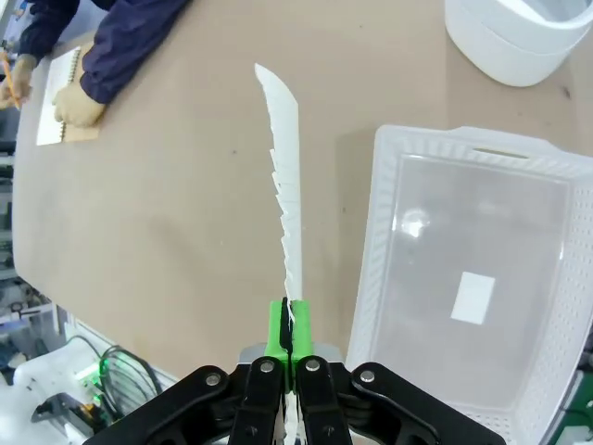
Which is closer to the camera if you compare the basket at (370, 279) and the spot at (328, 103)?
basket at (370, 279)
